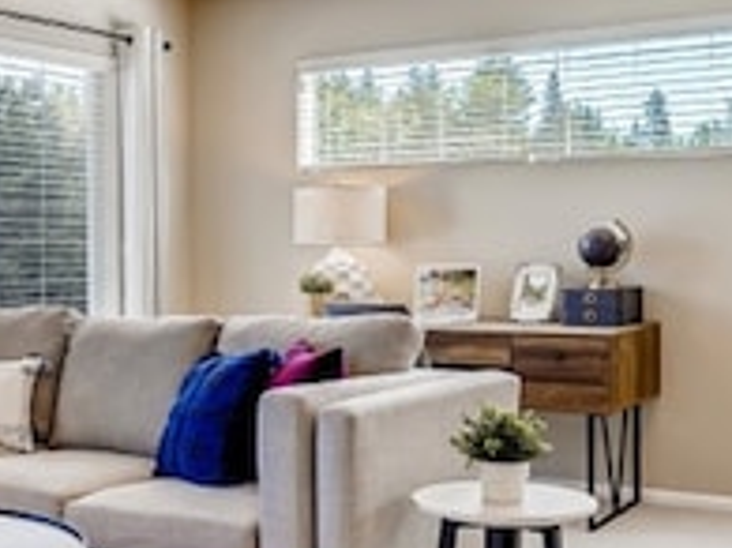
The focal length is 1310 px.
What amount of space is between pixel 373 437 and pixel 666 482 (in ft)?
9.72

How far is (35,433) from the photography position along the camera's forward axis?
418 centimetres

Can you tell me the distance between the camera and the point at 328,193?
6.16 meters

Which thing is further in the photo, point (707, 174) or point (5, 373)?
point (707, 174)

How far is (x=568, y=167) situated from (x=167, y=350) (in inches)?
98.6

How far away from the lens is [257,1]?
6.72 metres

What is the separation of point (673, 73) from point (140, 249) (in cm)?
254

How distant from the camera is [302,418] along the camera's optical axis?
3.09 metres

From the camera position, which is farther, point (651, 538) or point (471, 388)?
point (651, 538)

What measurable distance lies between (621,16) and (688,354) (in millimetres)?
1459

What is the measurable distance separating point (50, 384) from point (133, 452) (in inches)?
17.1

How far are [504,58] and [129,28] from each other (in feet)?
5.91

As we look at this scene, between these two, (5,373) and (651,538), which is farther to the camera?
(651,538)

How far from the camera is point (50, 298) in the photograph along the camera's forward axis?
5982 millimetres

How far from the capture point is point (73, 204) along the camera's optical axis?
611 centimetres

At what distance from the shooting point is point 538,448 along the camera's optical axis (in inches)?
121

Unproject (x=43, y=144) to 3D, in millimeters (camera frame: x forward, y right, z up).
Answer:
(5917, -1497, 600)

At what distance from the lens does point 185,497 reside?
3.38 metres

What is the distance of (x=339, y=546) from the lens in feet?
9.98

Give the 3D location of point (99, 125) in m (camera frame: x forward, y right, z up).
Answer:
(6.23, -1.30, 0.72)

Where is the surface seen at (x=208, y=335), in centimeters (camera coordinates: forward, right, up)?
(410, -50, -19)
